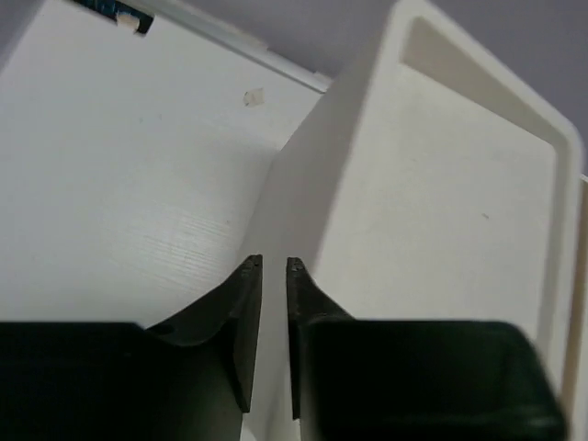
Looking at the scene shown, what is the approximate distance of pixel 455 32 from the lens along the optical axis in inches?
8.91

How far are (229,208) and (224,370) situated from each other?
378 millimetres

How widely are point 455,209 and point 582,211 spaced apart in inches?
6.40

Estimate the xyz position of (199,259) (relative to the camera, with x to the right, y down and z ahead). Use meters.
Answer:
(-0.102, 0.042, 0.422)

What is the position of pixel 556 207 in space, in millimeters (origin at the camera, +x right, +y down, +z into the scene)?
(200, -12, 265)

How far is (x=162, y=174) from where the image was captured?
1.398ft

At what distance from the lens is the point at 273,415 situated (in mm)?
147

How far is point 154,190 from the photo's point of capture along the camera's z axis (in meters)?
0.420

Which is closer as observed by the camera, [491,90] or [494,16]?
[491,90]

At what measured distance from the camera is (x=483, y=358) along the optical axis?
0.104 feet

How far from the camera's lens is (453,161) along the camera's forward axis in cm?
24.7

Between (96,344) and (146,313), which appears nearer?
(96,344)

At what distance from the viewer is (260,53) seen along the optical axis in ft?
1.633

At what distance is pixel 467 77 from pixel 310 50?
0.977 ft

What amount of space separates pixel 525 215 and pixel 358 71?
15.9 centimetres

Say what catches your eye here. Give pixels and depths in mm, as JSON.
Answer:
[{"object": "cabinet", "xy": [441, 202], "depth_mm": 237}]

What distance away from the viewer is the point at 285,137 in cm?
48.0

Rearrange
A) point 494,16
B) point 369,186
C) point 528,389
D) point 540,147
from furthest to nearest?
point 494,16, point 540,147, point 369,186, point 528,389
